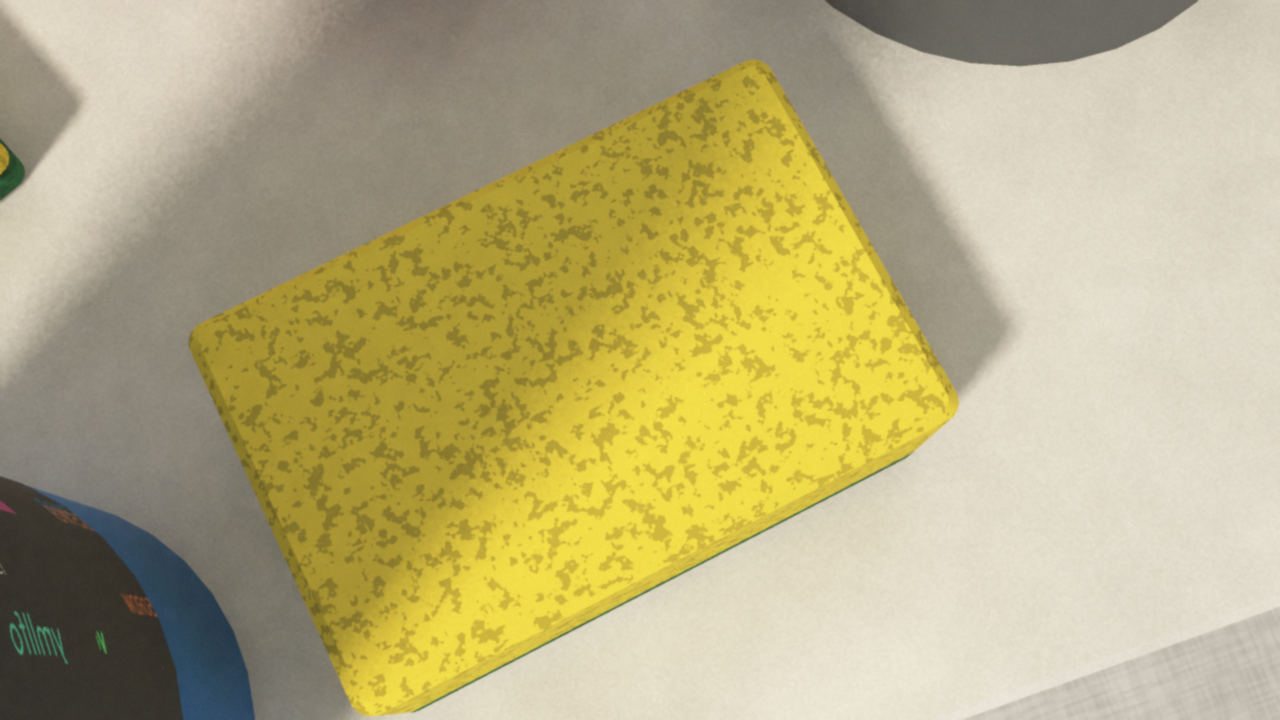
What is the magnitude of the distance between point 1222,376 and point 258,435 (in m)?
0.17

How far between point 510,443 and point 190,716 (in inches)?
2.46

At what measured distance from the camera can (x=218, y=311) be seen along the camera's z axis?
26.7 centimetres

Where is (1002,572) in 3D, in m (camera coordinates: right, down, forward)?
(0.064, 0.038, 0.256)

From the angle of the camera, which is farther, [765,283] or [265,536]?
[265,536]

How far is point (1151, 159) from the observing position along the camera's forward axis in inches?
10.74

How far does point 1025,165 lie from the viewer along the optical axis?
10.73 inches

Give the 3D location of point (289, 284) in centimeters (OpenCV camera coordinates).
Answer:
(-5.5, -1.2, 22.7)

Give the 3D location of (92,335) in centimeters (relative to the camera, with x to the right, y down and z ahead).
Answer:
(-10.1, -0.4, 26.6)

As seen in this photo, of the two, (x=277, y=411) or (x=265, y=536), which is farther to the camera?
(x=265, y=536)

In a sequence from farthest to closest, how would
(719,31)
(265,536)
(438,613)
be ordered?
(719,31)
(265,536)
(438,613)

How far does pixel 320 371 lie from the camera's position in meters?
0.22

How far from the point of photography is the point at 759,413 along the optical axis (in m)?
0.22

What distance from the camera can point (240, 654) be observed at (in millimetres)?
252

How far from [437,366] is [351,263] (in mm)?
22

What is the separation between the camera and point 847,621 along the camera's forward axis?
254 mm

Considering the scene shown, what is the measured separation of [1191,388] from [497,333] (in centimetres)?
12.9

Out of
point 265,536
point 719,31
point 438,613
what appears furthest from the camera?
point 719,31

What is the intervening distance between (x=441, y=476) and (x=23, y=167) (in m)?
0.11

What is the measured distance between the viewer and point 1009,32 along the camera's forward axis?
26.4 cm

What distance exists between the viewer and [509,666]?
0.25 meters

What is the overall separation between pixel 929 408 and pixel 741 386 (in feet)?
0.10
